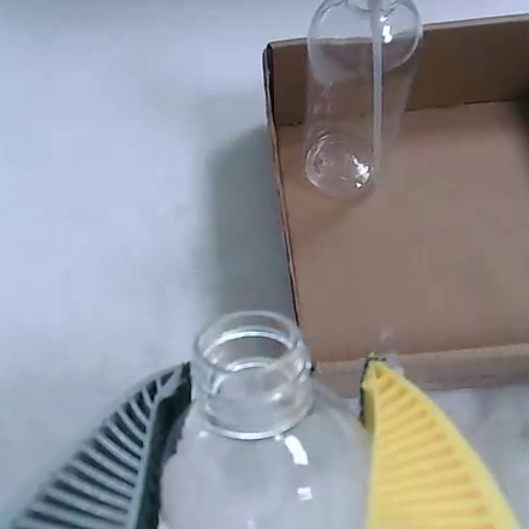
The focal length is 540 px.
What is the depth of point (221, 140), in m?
0.284
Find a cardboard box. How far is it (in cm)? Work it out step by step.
Pixel: (482, 259)
Edge pixels: (441, 25), (481, 384)
Span in pixels = sqrt((481 - 441)**2 + (384 - 25)**2) = 361 px
Physical span ~ 15.7 cm
Depth = focal length * physical span / span in pixels = 540 * 15.7 / 361 = 23.5 cm
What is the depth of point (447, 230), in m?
0.254
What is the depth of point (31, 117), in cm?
30.0
